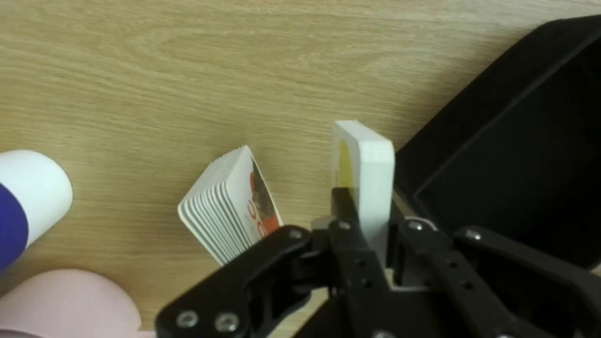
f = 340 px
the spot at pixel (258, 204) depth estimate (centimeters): 23.6
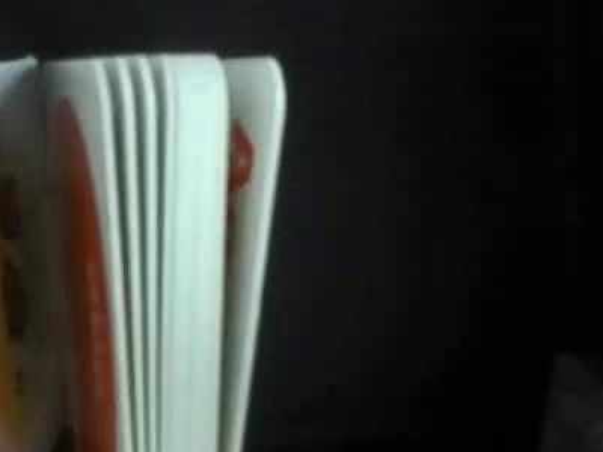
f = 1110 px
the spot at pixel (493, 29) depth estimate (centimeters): 28.3
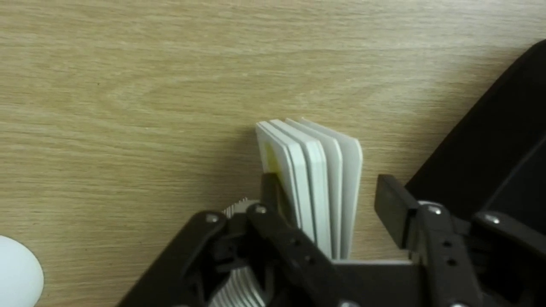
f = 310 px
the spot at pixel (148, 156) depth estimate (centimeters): 21.1
